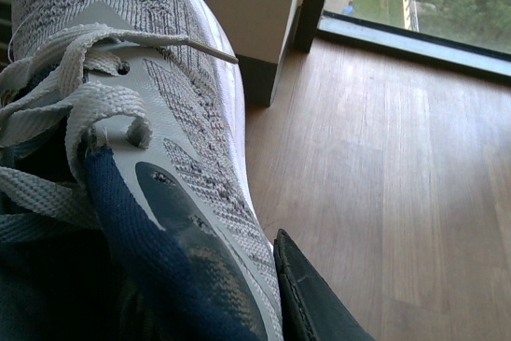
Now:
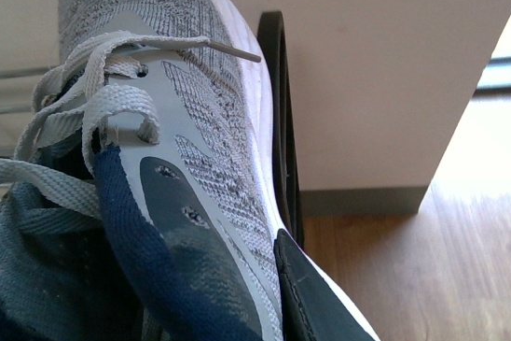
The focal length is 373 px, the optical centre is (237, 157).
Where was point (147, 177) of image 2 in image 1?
on the gripper
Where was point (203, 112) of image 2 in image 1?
moved
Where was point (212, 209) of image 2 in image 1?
moved
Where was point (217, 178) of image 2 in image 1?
moved
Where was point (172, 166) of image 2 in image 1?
moved
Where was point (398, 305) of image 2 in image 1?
hidden
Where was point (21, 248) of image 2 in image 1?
on the gripper
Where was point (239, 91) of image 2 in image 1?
moved
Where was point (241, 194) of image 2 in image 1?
moved
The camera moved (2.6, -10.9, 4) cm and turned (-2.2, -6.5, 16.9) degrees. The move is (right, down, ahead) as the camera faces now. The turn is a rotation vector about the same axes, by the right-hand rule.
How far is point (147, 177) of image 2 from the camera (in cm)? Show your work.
Match in image 1: it moves with the camera, so can't triangulate
Depth by eye ≈ 7.0 cm
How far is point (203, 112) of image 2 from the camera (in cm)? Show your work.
Match in image 1: it moved, so can't triangulate
Depth by eye ≈ 9.7 cm
